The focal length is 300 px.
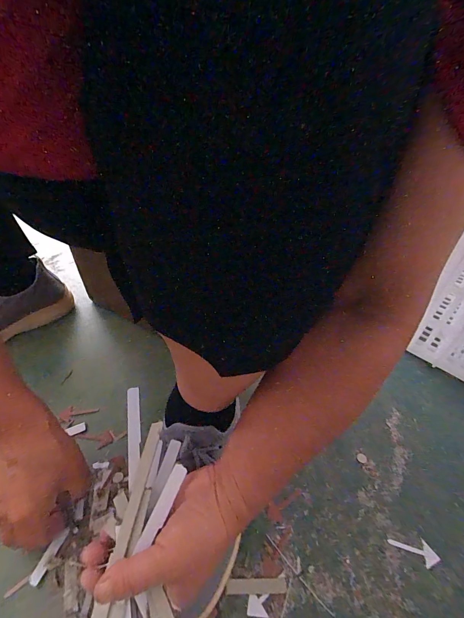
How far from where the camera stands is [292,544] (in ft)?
0.989

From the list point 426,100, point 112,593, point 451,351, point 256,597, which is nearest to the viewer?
point 426,100

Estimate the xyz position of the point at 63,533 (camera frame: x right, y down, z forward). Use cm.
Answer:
(-16.9, 22.5, 29.9)

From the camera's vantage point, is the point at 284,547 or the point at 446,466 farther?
the point at 446,466

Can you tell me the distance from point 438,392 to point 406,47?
463 millimetres

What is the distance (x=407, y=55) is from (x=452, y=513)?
0.421 metres

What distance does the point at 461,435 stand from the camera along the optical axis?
15.91 inches

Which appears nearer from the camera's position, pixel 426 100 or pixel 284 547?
pixel 426 100

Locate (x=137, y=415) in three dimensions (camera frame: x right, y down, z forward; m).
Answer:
(-0.100, 0.113, 0.314)

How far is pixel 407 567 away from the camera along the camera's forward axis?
0.955 ft

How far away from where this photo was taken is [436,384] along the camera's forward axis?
465mm

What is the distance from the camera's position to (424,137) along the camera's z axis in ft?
0.424

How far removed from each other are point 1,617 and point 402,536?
38.1 centimetres

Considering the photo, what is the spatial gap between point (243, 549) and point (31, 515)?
197 mm

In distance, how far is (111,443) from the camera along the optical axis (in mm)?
375

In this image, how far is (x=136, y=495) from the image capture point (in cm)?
25.0

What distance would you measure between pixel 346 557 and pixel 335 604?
0.129 ft

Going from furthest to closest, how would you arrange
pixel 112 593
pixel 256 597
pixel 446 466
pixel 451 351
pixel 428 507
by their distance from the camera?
pixel 451 351 → pixel 446 466 → pixel 428 507 → pixel 256 597 → pixel 112 593

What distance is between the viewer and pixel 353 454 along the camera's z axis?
1.220 ft

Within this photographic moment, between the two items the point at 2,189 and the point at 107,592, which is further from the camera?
the point at 2,189

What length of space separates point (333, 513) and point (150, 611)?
7.91 inches

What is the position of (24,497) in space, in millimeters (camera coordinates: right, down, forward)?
(-179, 162, 257)

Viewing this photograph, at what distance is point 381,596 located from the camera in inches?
10.79
